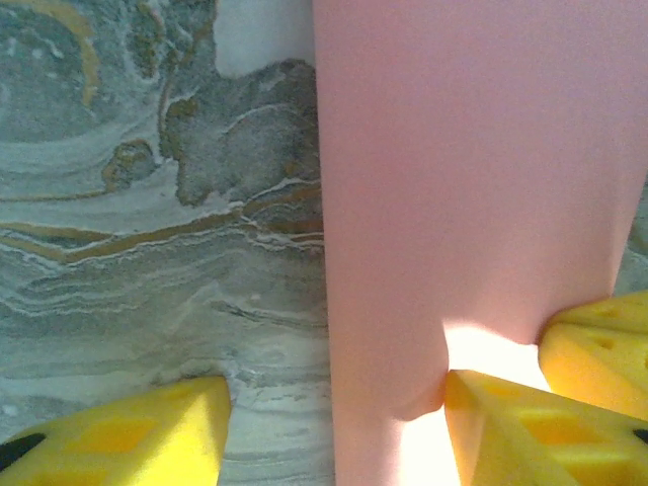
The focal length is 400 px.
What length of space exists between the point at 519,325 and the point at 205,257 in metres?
0.09

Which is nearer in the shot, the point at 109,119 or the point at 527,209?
the point at 109,119

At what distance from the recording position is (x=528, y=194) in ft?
0.31

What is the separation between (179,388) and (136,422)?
11 millimetres

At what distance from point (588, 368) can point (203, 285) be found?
0.09 meters

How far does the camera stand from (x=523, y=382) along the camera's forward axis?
120 millimetres

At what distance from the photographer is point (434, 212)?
3.46 inches

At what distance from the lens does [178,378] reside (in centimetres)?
8.7

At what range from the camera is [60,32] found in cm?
5.8

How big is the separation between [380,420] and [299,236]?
0.06 m

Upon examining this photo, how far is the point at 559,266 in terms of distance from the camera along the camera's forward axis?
107 millimetres

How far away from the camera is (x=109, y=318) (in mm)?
77

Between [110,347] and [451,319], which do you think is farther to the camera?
[451,319]

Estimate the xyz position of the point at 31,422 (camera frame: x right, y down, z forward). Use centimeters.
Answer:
(-6.2, 3.7, 8.2)

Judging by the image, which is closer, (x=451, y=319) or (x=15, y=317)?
(x=15, y=317)

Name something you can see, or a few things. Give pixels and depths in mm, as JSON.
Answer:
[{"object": "desk", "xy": [153, 203], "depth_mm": 71}]

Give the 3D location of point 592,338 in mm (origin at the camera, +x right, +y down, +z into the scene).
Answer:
(69, 25, 102)

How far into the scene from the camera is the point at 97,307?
2.98 inches
